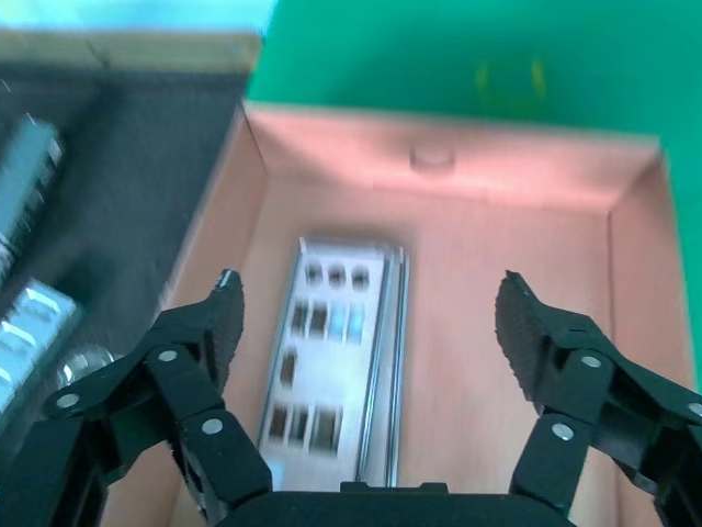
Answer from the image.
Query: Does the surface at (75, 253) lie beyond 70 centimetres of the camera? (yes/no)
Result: No.
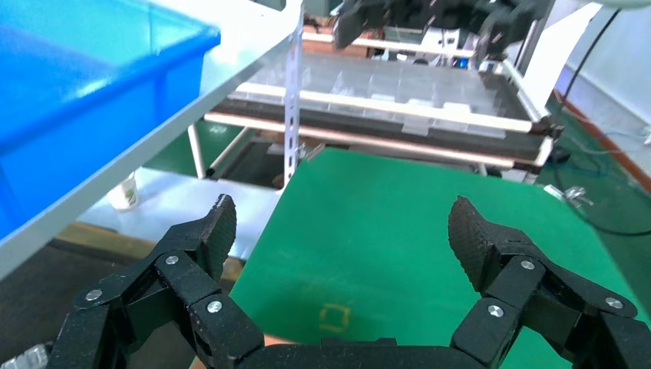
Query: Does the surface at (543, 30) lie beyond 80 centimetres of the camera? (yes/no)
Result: Yes.
